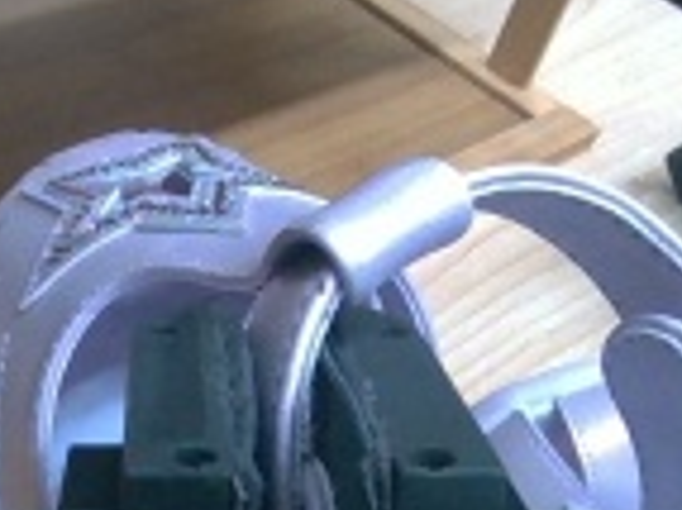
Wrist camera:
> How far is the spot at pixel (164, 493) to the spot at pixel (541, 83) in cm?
44.4
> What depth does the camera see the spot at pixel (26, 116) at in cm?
36.8
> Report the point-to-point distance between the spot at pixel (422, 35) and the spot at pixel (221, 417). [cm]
41.2
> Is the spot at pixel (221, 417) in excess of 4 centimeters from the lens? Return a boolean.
True
